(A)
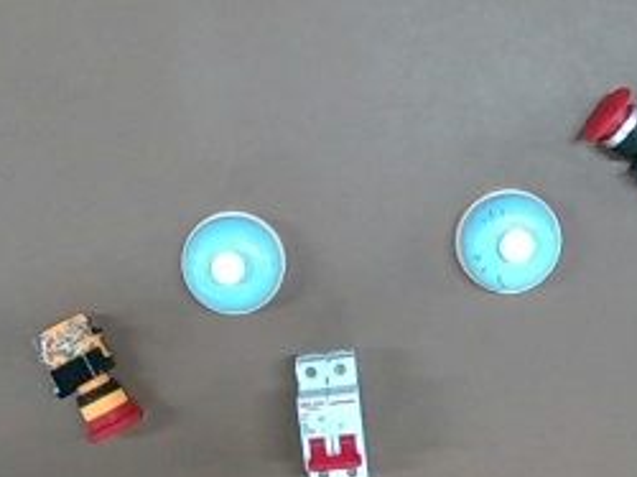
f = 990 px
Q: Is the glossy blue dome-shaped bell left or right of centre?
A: Right.
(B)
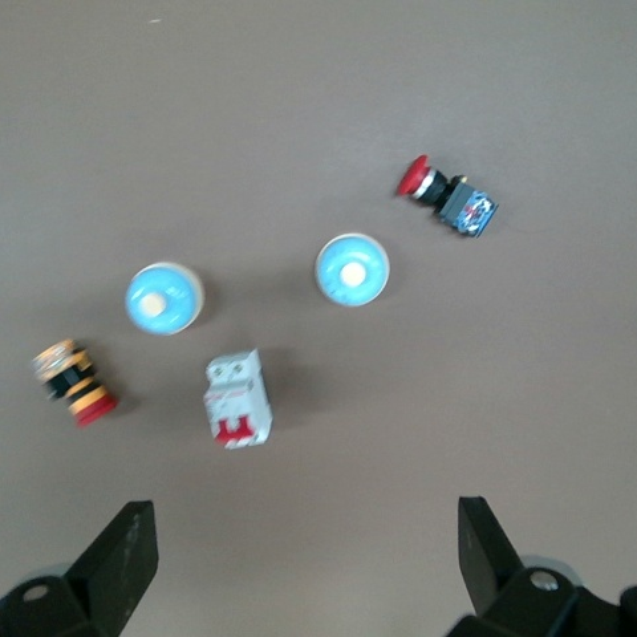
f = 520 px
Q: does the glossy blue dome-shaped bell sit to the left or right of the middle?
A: Left.
